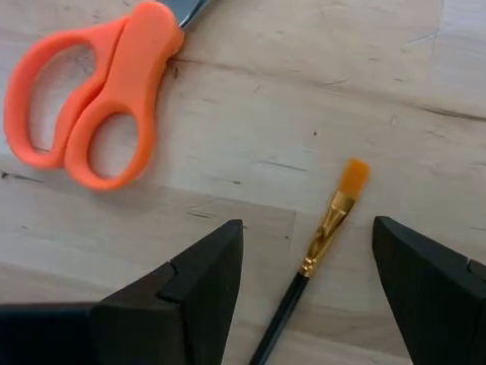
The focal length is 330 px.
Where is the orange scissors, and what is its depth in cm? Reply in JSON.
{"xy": [135, 44], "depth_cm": 10.8}
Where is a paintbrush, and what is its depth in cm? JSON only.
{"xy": [357, 170], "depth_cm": 11.2}
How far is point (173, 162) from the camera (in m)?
0.12
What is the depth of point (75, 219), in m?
0.13
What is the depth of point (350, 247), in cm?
11.6
